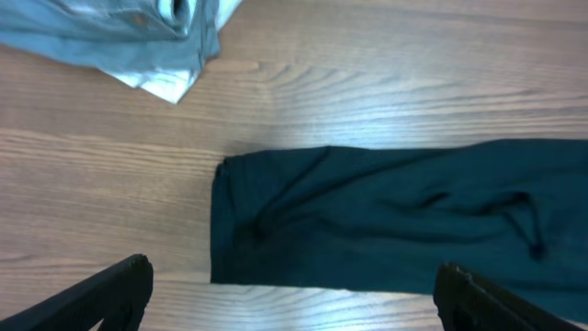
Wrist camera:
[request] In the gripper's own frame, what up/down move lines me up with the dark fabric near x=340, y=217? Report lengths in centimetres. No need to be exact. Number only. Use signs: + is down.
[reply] 16
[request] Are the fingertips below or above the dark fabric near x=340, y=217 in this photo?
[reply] below
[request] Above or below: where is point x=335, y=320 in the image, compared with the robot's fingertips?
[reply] below
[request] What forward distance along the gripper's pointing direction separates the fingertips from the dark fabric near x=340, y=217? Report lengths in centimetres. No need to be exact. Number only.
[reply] 25
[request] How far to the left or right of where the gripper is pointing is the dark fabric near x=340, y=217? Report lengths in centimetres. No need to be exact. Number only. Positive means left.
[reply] -6
